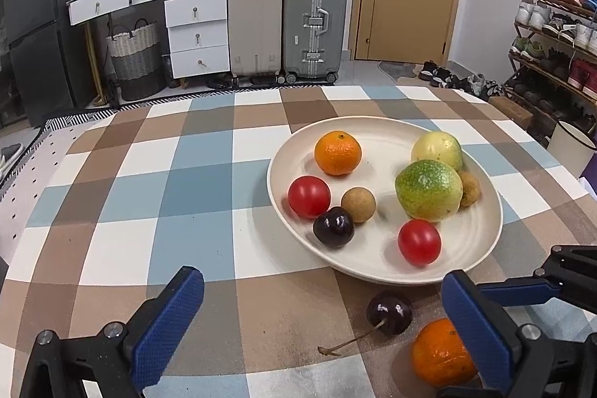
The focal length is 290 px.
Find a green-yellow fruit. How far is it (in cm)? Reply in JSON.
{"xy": [428, 187], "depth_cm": 21.8}
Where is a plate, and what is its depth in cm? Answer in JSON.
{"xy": [469, 233], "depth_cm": 23.6}
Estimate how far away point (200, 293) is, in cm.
10.1
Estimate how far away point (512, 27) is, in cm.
158.8
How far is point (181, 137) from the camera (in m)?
0.33
